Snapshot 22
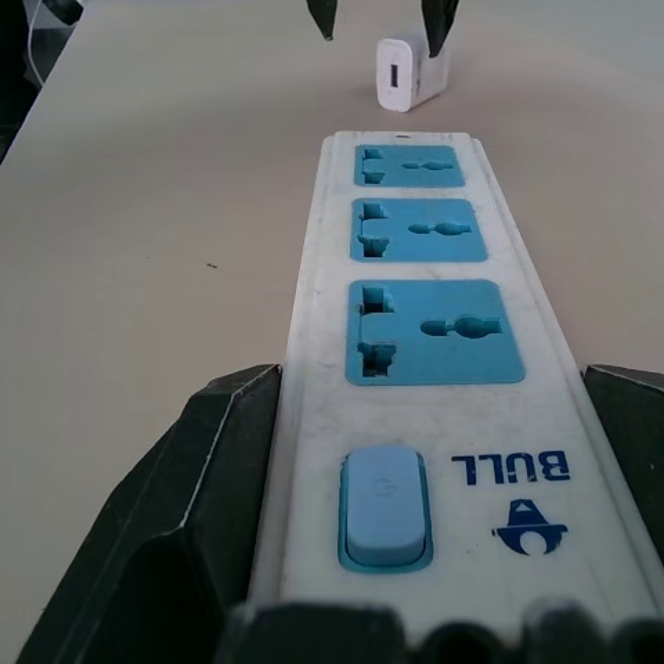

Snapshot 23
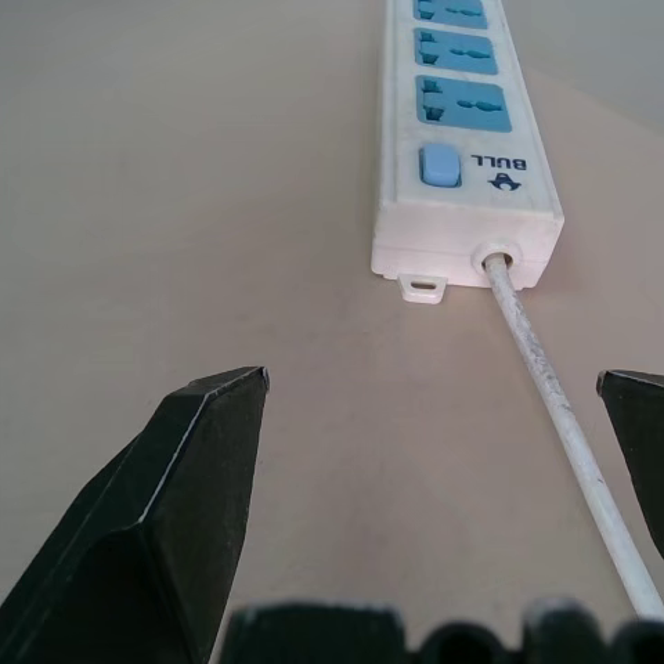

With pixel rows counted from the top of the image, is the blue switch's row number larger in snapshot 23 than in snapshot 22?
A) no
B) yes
A)
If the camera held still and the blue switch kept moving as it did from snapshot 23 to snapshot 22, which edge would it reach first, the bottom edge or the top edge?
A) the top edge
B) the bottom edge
B)
